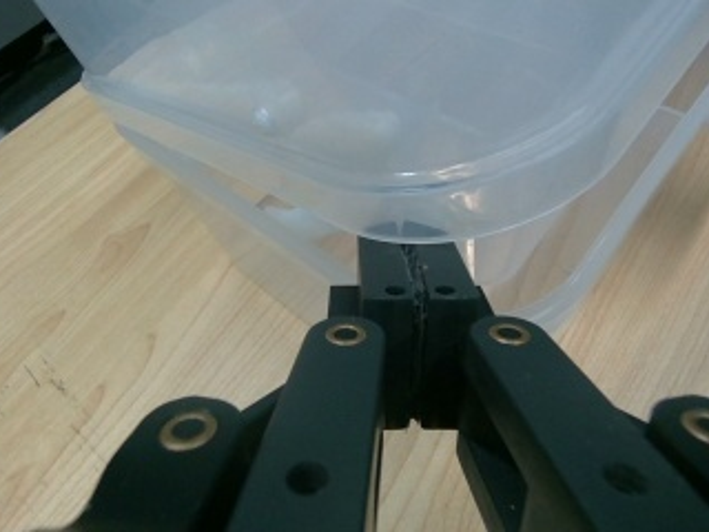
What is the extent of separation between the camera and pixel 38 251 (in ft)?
0.982

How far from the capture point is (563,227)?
0.242 m

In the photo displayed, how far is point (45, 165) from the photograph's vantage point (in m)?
0.345

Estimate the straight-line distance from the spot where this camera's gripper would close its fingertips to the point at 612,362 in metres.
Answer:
0.136

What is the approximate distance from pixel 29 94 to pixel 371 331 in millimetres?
2019

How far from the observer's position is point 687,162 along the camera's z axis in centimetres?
24.6

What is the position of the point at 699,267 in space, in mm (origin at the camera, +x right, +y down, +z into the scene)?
(158, 1, 215)

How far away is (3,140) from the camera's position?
0.369 meters

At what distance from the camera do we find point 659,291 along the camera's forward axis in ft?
0.698

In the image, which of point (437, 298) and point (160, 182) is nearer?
point (437, 298)

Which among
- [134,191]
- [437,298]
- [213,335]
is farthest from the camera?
[134,191]

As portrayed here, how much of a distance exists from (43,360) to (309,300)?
14.8 centimetres

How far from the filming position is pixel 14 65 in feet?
5.602

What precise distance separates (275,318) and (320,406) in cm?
18.3

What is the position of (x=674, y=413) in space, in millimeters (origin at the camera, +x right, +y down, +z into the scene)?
(40, 19, 59)

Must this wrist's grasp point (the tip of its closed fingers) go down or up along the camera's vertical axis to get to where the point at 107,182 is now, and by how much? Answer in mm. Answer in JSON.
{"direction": "up", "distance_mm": 57}

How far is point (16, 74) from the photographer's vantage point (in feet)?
5.644

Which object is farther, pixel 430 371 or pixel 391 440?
pixel 391 440

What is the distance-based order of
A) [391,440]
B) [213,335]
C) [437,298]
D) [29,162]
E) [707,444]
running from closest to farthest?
[707,444], [437,298], [391,440], [213,335], [29,162]

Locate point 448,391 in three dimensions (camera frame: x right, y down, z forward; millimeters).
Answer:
(17, 23, 87)

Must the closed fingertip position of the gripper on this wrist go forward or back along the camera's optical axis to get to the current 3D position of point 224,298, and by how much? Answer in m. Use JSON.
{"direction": "forward", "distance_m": 0.143}

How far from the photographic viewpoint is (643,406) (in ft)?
0.618

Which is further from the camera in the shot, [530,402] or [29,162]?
[29,162]

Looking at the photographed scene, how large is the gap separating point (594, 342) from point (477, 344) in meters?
0.158

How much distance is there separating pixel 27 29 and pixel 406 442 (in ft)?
5.564

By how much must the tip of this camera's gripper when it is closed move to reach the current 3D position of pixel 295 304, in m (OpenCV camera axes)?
(-0.041, 0.017, 0.127)

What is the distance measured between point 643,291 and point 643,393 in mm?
48
